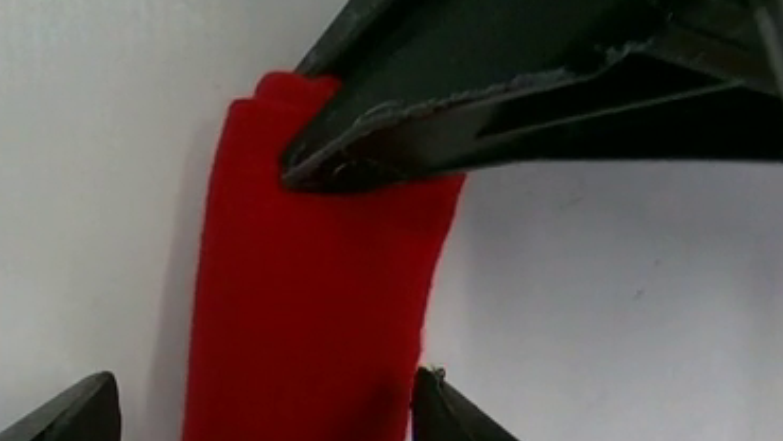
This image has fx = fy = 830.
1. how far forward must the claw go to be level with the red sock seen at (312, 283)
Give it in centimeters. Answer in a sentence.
Along the tool axis, the red sock seen at (312, 283) sits beyond the tool tip by 2.2 cm.
